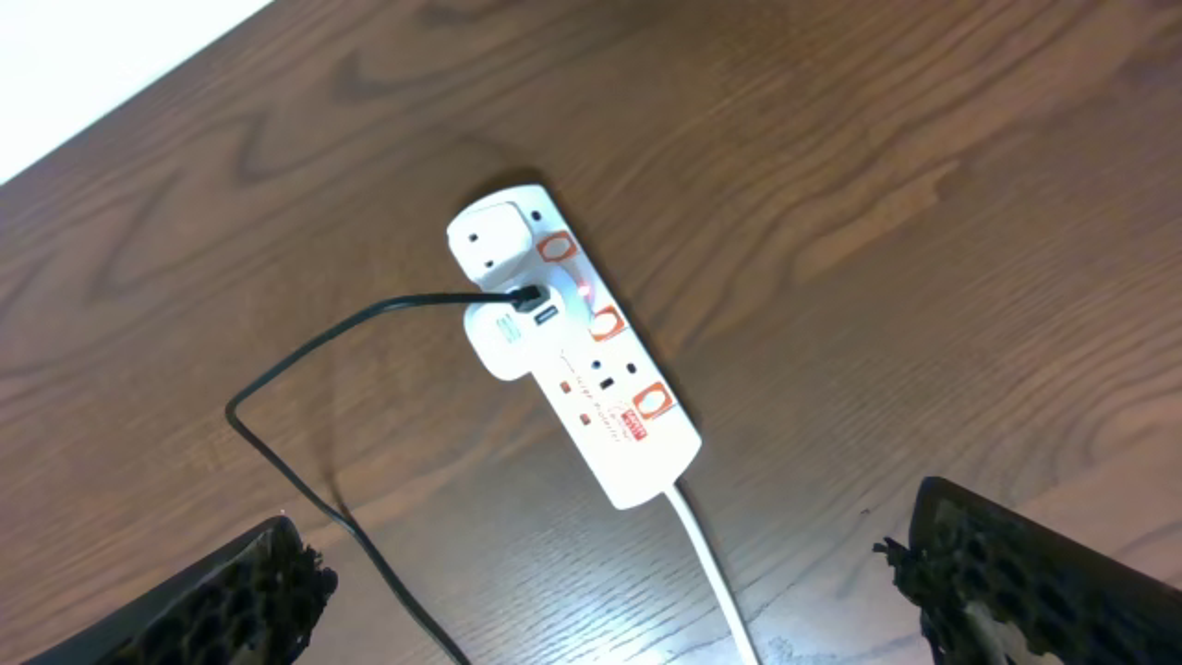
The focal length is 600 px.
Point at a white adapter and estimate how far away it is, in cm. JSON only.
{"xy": [564, 340], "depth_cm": 33.6}
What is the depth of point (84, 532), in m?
0.416
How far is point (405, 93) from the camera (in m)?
0.400
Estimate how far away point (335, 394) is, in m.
0.400
